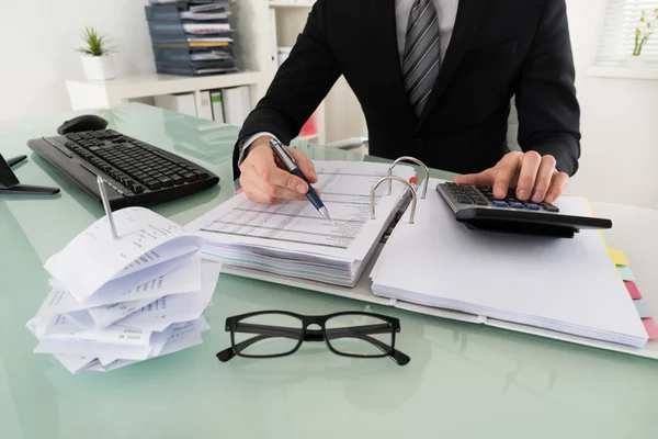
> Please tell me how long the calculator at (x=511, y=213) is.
17.3 cm.
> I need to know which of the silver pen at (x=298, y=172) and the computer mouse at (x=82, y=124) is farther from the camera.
The computer mouse.
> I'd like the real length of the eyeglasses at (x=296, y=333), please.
14.5 cm.
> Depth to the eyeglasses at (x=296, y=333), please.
44.4 cm.
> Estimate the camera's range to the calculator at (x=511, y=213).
50.7 cm.
